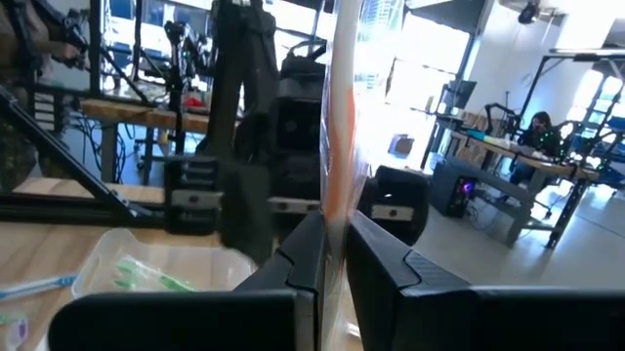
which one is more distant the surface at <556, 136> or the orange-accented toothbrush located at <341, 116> That's the surface at <556, 136>.
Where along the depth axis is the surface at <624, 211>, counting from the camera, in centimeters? Close to 378.1 centimeters.
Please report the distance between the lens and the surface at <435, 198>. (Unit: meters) Around 3.615 meters.
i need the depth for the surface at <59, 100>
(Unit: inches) It's about 58.5 inches away.
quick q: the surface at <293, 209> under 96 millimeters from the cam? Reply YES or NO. NO
